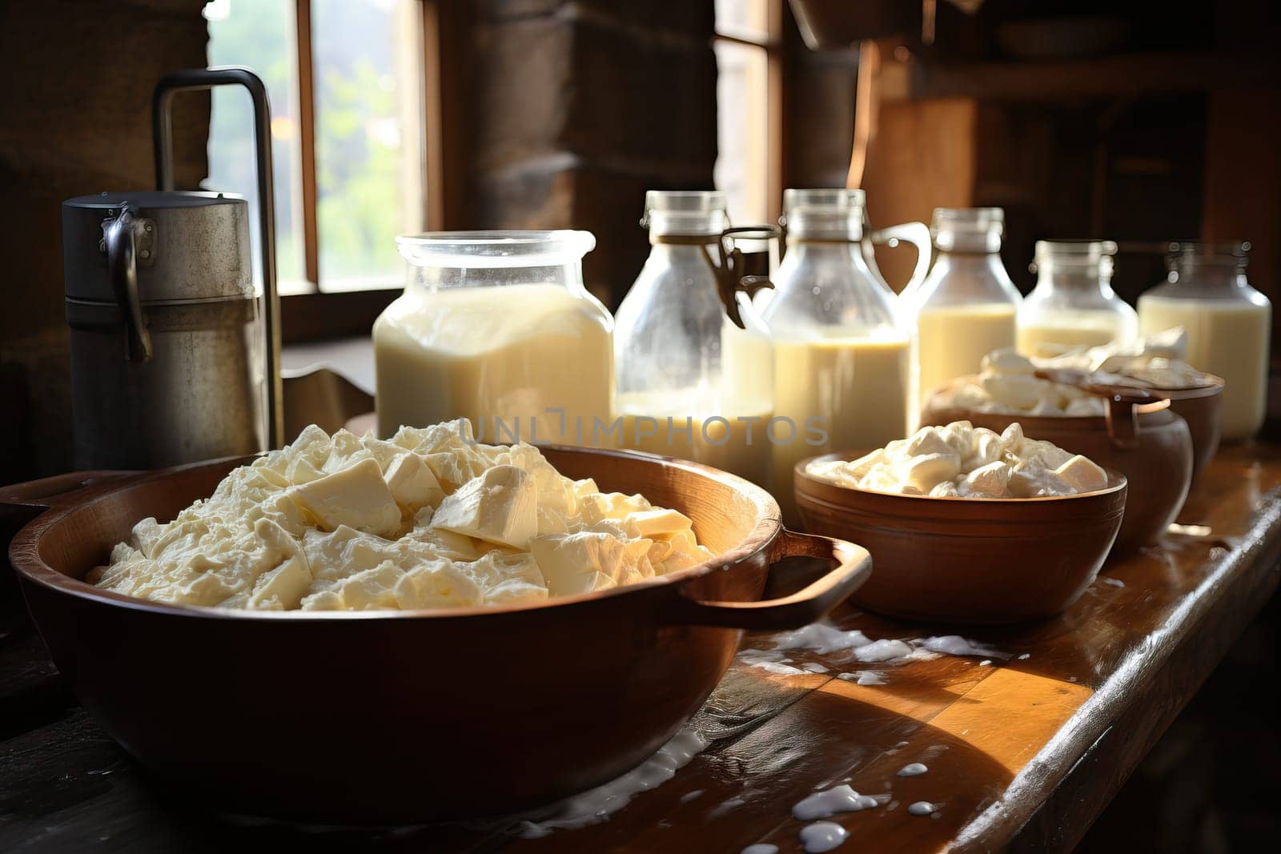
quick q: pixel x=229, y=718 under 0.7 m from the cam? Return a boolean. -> false
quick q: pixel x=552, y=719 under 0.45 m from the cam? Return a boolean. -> false
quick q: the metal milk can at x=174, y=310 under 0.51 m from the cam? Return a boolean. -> false
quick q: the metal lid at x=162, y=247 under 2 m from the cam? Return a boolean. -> true
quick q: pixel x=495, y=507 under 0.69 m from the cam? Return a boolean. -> false
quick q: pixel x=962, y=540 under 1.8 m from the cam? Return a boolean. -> true
